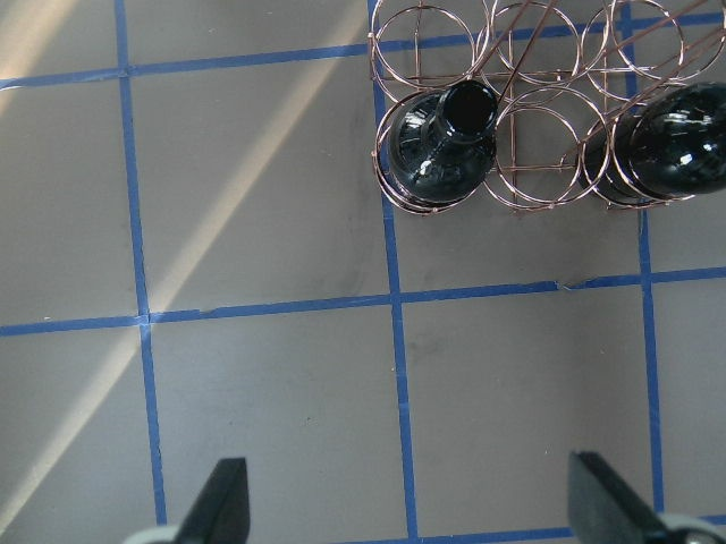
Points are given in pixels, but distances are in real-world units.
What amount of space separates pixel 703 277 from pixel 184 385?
1.657 ft

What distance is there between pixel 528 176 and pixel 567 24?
14.3 centimetres

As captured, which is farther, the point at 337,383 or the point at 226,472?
the point at 337,383

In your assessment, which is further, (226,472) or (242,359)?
(242,359)

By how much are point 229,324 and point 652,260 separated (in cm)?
40.6

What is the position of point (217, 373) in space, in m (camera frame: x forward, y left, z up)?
(0.506, 0.147, -0.101)

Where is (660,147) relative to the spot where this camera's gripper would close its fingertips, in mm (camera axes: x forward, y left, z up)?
(184, -180, 140)

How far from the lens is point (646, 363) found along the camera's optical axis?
495mm

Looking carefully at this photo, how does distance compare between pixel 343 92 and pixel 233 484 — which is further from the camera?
pixel 343 92

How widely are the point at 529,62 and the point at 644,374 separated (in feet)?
1.029

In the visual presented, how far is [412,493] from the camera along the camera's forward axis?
50.4 centimetres

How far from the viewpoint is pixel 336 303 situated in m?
0.501

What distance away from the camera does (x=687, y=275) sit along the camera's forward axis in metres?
0.492

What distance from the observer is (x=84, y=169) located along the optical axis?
50.3 centimetres

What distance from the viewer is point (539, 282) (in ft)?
1.626

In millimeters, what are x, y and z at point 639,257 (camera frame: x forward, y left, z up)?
(492, -253, 10)

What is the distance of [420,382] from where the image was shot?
1.644 ft

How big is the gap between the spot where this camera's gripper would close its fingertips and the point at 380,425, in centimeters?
35.5

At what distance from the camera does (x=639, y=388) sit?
49.6 centimetres

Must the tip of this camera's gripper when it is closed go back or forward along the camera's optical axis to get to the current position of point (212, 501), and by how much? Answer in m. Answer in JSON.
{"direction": "back", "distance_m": 0.040}

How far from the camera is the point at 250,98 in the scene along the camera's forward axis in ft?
1.631

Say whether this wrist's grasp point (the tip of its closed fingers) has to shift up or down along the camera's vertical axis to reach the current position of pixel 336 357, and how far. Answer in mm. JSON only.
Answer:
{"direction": "down", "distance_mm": 25}

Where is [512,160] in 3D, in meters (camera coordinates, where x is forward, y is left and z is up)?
(0.492, -0.134, 0.102)

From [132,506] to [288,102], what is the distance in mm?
421

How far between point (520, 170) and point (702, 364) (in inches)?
9.92
